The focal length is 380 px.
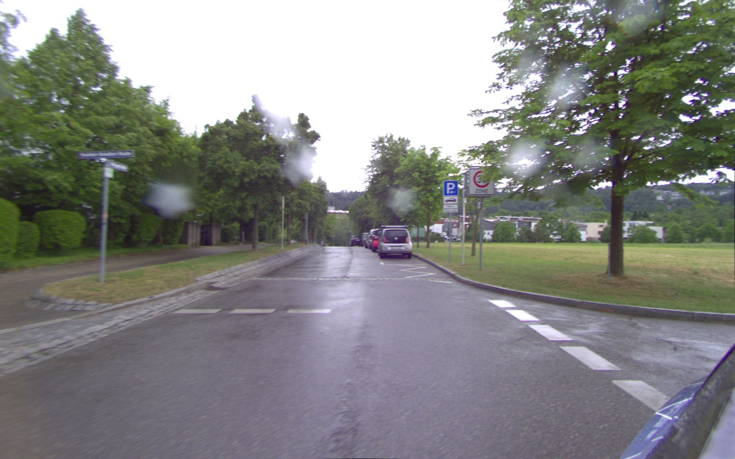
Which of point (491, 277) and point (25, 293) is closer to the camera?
point (25, 293)

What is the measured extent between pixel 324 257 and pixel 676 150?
13.7 metres

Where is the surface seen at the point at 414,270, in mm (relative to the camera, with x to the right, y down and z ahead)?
(1723, 1446, 12512)

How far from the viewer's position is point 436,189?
25.0 m

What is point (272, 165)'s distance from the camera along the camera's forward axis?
48.6ft

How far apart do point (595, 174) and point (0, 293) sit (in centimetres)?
1394

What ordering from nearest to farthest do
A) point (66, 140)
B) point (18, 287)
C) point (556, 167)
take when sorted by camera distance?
1. point (18, 287)
2. point (556, 167)
3. point (66, 140)

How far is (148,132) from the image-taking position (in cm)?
1606

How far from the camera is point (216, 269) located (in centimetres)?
1063

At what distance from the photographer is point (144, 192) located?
637 inches

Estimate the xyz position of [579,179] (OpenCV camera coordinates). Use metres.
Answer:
(4.94, -1.01, 8.66)

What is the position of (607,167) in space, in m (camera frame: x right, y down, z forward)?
(6.40, -1.46, 9.93)

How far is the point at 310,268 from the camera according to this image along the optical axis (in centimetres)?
1316

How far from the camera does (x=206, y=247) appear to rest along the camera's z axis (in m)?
23.1

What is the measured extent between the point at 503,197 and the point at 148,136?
15.8 meters

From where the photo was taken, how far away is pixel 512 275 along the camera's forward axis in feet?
33.5

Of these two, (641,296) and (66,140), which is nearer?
(641,296)

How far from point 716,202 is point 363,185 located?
29.8 metres

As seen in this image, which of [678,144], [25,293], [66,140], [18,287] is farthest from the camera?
[66,140]

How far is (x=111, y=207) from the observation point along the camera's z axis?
51.8ft

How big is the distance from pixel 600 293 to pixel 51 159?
54.0 feet

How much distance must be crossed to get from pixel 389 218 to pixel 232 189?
27872 mm
